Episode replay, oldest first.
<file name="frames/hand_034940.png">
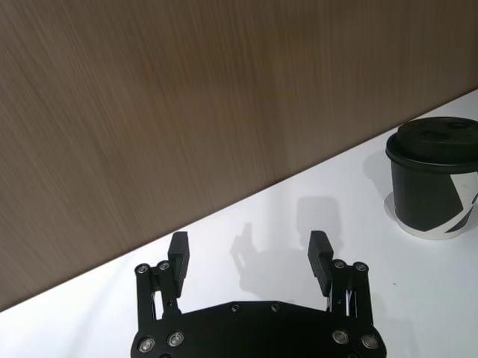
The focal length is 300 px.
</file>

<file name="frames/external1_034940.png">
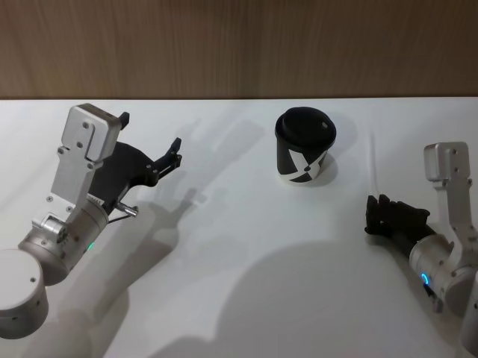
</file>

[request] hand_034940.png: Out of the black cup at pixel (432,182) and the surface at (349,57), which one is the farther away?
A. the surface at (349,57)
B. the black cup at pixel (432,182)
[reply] A.
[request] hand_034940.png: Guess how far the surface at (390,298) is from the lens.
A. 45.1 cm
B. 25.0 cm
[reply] B.
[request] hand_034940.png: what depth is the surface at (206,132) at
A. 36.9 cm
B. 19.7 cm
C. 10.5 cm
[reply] A.
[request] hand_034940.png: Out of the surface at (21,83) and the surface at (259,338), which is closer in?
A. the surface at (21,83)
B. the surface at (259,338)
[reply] B.
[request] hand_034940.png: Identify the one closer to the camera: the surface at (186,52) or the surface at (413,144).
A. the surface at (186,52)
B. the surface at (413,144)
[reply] B.
